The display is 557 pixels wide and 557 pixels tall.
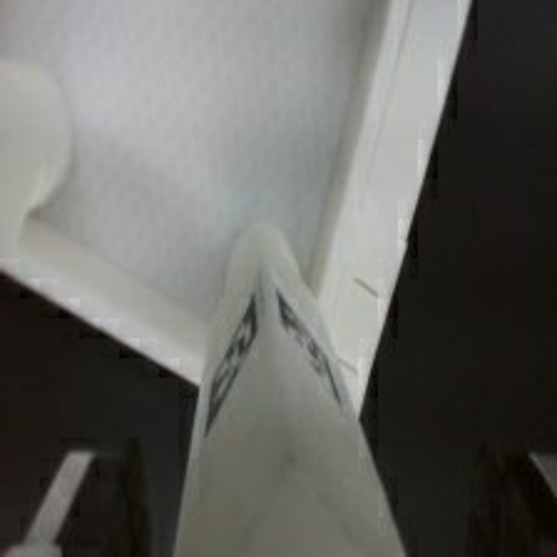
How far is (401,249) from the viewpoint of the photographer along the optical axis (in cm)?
15.8

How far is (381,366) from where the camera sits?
0.641 ft

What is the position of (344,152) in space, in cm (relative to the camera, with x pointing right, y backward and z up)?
(2.6, -16.6, 2.9)

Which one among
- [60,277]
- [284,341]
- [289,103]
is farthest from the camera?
[289,103]

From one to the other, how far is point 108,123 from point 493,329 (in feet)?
0.622

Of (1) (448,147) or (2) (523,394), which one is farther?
(2) (523,394)

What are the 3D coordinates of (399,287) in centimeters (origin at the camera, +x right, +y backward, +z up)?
(5.6, -19.0, -0.4)

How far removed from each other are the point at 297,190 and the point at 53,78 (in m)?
0.104

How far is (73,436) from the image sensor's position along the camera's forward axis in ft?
0.613

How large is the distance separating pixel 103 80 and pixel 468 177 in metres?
0.165

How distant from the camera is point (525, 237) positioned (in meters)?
0.193

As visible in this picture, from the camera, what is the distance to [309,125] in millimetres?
173

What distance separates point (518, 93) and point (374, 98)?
0.268 ft

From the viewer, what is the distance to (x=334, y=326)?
0.161 m

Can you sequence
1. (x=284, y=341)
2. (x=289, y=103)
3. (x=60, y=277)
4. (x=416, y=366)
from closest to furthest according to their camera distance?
(x=284, y=341), (x=60, y=277), (x=289, y=103), (x=416, y=366)

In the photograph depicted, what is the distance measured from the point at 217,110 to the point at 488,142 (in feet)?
0.410

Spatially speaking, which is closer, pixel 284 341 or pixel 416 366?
pixel 284 341

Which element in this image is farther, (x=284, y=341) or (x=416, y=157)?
(x=416, y=157)

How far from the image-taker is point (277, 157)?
0.174 m

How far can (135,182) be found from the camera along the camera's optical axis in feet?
0.559

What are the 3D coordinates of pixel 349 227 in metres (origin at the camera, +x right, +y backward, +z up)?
(0.026, -0.155, 0.010)

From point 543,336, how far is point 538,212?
3.8 cm

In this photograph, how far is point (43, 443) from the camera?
0.186m
